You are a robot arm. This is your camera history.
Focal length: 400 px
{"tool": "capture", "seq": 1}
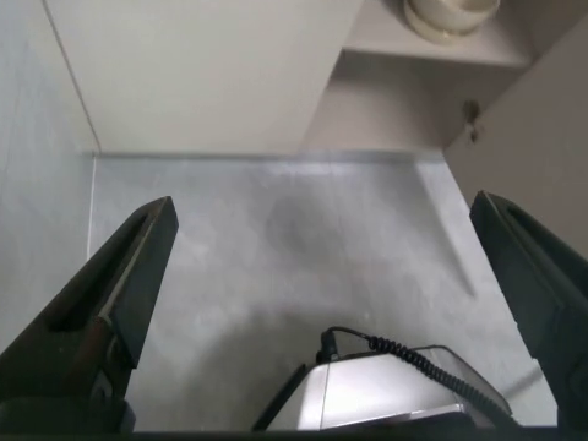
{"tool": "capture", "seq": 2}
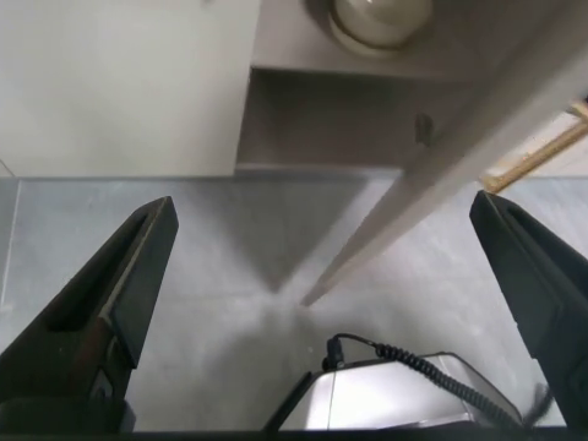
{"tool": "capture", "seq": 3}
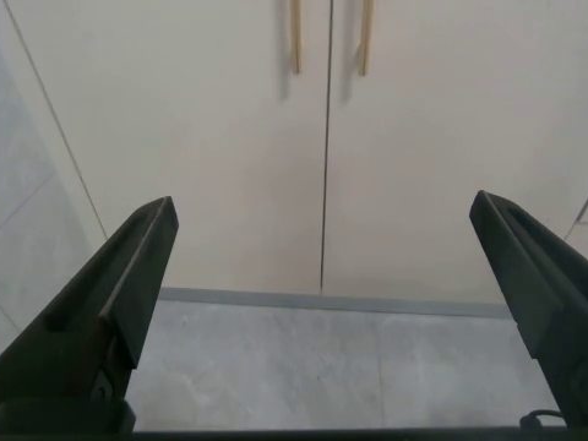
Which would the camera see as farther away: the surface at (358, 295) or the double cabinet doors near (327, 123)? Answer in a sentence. Out of the surface at (358, 295) and the double cabinet doors near (327, 123), the one further from the camera is the surface at (358, 295).
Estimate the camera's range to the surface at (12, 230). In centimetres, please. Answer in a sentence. Measured from the camera, the surface at (12, 230) is 55.8 centimeters away.
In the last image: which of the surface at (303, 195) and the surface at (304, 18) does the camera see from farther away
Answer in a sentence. As for the surface at (303, 195) and the surface at (304, 18), the farther away is the surface at (303, 195).
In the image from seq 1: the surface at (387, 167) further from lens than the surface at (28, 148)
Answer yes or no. Yes
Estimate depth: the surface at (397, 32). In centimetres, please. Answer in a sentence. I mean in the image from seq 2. The depth of the surface at (397, 32) is 56.8 centimeters.
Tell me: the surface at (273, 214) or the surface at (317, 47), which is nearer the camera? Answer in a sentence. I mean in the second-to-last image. When the surface at (273, 214) and the surface at (317, 47) are compared by distance to the camera, the closer is the surface at (317, 47).
